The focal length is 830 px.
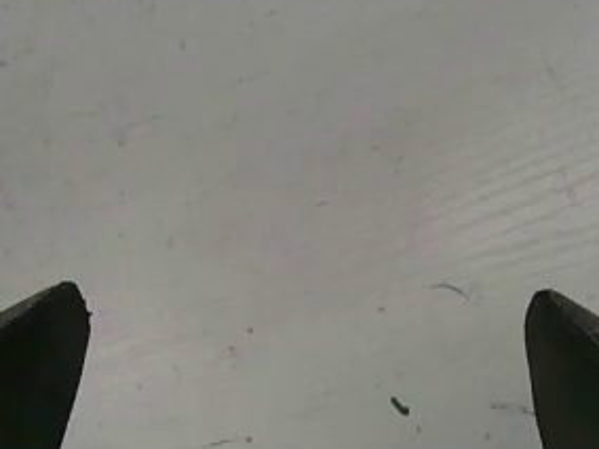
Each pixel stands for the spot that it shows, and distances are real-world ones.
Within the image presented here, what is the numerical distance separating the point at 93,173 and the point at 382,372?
0.150m

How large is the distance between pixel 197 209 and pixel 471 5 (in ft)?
0.430

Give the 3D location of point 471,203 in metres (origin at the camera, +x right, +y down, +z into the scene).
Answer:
(0.060, -0.007, 0.286)

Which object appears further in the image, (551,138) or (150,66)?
(150,66)

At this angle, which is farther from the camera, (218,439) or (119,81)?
(119,81)

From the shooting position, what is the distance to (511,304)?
0.913ft

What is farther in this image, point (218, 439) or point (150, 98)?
point (150, 98)

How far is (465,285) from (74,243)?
0.169m

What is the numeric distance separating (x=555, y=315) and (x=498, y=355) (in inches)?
6.01

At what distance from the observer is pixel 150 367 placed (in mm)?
335

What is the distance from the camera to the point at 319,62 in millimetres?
313

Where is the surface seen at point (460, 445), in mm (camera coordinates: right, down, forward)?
(56, 76, 282)

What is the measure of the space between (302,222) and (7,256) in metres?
0.143

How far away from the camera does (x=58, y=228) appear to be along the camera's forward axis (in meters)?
0.360

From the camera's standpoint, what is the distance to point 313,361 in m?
0.307

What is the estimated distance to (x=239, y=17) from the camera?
0.329m

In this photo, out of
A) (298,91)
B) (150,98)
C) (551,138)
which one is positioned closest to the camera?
(551,138)

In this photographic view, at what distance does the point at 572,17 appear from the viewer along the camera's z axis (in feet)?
0.903

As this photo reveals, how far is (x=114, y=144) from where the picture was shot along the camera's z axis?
35.0 centimetres

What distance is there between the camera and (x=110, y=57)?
0.354 meters

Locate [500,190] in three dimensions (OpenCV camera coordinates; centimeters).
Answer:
(7.0, -1.2, 28.2)

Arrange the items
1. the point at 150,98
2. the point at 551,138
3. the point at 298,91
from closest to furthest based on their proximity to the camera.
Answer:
1. the point at 551,138
2. the point at 298,91
3. the point at 150,98

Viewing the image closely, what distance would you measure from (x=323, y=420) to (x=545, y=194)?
0.114 m
